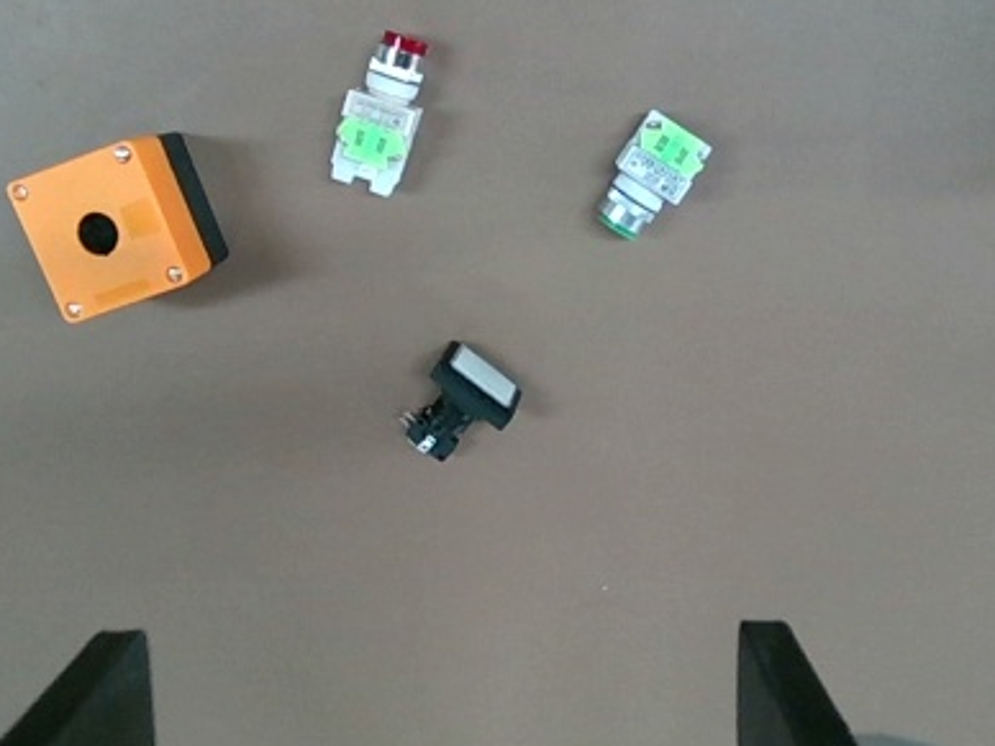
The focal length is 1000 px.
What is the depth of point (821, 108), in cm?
52.6
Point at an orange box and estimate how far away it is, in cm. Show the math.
Location: (121, 224)
Edge pixels: (36, 256), (204, 193)
Span in the image = sqrt((204 - 36)^2 + (256 - 193)^2) = 179 px
Real span: about 9.0 cm
Depth = focal length * real span / span in the image = 1000 * 9.0 / 179 = 50.3 cm
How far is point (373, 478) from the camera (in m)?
0.585
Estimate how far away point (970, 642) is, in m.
0.589
